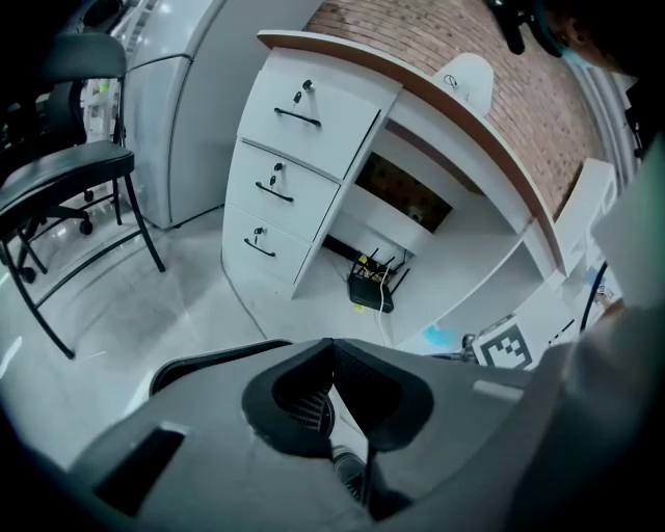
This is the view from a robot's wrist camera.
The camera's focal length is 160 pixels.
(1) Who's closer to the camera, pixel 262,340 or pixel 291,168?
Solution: Pixel 291,168
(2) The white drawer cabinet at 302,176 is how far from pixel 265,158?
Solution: ~0.112 metres
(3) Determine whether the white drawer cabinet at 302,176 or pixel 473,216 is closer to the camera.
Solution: The white drawer cabinet at 302,176
